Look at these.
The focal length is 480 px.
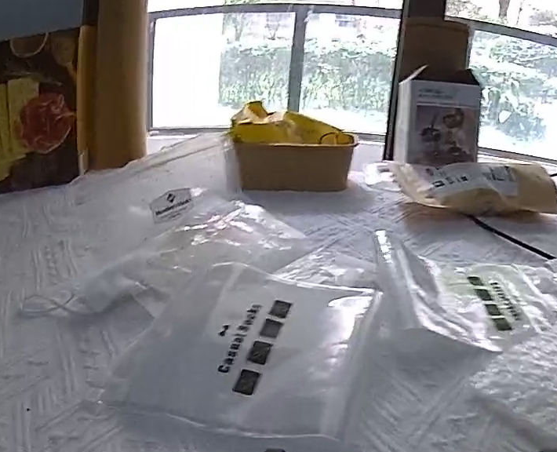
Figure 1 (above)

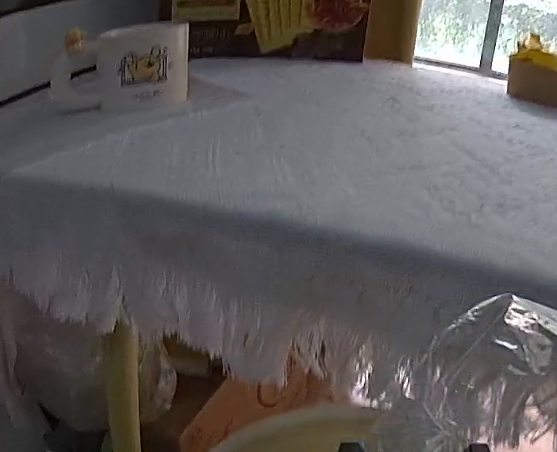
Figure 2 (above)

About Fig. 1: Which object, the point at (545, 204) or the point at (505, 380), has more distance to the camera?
The point at (545, 204).

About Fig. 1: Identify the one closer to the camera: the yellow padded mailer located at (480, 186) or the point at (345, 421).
The point at (345, 421).

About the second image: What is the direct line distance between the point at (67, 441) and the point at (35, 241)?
About 47.6 centimeters.

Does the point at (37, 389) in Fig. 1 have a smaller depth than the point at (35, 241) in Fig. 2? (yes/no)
Yes.

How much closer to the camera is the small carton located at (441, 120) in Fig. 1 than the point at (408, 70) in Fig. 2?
13.9 centimeters.

